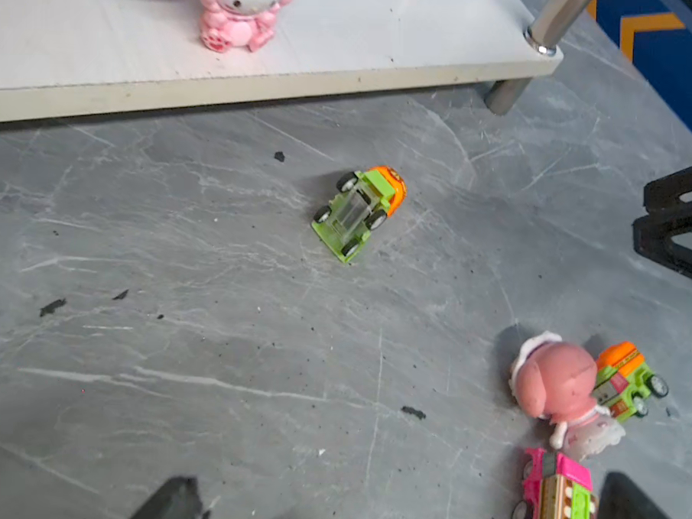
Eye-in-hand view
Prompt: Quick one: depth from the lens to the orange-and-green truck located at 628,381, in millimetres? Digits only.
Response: 299

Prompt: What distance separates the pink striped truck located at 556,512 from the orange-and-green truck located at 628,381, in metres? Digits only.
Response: 0.106

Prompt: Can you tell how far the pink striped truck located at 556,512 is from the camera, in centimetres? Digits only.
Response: 23.4

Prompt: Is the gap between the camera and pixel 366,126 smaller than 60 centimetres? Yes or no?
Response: Yes.

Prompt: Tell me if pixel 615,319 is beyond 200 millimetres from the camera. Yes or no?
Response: Yes.

